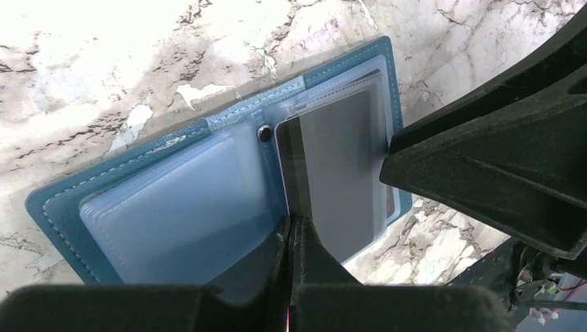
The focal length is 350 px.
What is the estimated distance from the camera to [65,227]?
11.1cm

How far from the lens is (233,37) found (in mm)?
133

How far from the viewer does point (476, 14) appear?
8.13 inches

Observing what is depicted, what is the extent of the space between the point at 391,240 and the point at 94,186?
0.165 metres

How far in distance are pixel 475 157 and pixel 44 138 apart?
5.84 inches

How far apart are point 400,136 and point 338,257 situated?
2.69 inches

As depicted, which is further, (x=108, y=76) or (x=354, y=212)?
(x=354, y=212)

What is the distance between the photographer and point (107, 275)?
12.0cm

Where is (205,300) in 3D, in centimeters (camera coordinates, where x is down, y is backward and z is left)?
(1.3, -3.4, 0.9)

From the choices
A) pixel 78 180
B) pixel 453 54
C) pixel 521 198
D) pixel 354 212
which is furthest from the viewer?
pixel 453 54

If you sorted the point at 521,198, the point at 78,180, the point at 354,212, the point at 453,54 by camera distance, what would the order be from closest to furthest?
1. the point at 78,180
2. the point at 521,198
3. the point at 354,212
4. the point at 453,54

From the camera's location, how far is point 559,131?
11.9 cm

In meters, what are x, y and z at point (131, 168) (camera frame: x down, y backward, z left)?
(0.001, -0.118, 0.053)

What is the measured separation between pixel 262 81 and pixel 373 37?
0.208 feet

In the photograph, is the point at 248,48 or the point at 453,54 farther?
the point at 453,54

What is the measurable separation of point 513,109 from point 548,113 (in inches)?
0.46

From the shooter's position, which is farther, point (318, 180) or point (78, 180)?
point (318, 180)

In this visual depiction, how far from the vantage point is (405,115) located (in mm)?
193

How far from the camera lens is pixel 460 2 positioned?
19.6 cm

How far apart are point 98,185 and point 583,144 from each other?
0.164 metres

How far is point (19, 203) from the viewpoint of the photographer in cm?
11.0

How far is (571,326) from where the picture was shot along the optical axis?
1.615 feet

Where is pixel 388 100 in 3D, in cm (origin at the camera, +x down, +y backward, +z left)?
(-3.2, -17.3, -4.7)
